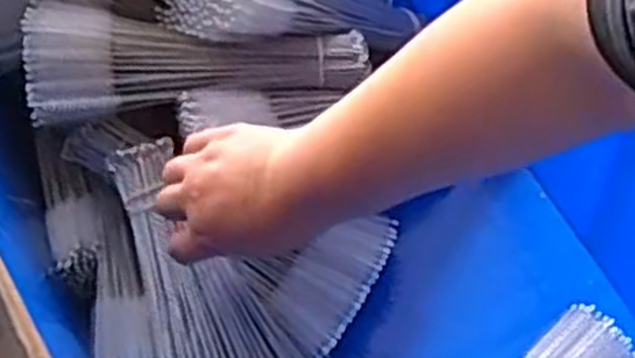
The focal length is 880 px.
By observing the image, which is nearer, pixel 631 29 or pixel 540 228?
pixel 631 29

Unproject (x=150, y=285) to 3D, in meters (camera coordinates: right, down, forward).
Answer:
(-0.117, 0.075, 0.625)

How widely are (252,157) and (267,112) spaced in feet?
0.42

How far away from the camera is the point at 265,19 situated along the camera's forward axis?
0.60 meters

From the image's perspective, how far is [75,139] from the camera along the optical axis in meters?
0.65

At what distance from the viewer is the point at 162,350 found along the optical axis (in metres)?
0.61

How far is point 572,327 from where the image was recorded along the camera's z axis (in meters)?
0.60

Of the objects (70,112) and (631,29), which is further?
(70,112)

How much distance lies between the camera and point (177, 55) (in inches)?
24.98

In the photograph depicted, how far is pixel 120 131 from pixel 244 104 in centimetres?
10.0

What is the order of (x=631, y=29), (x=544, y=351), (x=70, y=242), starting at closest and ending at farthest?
(x=631, y=29)
(x=544, y=351)
(x=70, y=242)

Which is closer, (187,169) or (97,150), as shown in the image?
(187,169)

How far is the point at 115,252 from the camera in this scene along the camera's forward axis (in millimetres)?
647

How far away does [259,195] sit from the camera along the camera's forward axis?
502 mm

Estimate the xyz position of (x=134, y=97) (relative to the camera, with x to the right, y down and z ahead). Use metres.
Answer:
(-0.130, -0.058, 0.628)

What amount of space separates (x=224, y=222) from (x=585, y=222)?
0.30 m

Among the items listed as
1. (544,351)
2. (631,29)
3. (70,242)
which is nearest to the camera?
(631,29)

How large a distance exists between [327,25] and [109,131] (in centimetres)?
18.1

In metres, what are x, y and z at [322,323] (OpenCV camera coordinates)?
(0.004, 0.104, 0.633)

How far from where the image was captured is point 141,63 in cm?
62.9

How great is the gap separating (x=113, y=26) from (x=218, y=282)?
7.74 inches

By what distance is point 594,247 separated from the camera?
669mm

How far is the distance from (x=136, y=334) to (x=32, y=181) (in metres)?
0.17
